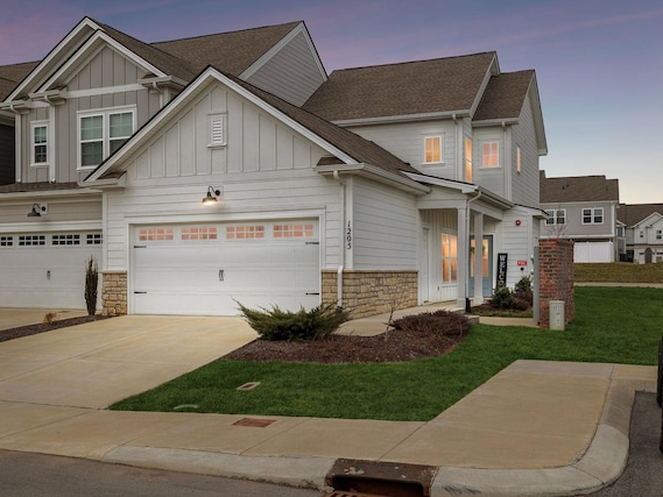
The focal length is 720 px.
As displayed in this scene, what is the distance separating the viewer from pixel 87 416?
362 inches

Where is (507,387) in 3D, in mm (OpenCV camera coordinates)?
(2451, 1932, 9990)

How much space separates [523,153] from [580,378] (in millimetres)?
17908

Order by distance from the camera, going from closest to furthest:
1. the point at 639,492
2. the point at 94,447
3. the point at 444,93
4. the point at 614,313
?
the point at 639,492
the point at 94,447
the point at 614,313
the point at 444,93

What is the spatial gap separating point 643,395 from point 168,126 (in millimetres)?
12827

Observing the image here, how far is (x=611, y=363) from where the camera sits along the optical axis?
12.1 m

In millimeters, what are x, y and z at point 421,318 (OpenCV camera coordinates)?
(1782, 1388, 14241)

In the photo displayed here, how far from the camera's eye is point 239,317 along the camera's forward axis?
17.3 metres

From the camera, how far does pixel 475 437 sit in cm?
731

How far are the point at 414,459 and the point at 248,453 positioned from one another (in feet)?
5.34

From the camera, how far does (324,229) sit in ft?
54.6

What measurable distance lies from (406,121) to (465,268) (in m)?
6.29

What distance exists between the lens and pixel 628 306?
22.0 meters

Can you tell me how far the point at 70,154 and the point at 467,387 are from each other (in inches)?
658

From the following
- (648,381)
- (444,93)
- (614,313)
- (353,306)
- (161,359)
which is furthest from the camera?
(444,93)

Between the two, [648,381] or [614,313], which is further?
[614,313]

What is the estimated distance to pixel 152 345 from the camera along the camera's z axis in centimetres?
1403

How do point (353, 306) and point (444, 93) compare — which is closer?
point (353, 306)

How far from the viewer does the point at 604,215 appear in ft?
187

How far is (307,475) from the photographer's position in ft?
20.8

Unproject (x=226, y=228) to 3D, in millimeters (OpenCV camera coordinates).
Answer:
(-2601, -491, 17799)

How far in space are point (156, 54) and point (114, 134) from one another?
9.54 feet

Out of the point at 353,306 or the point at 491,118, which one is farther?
the point at 491,118
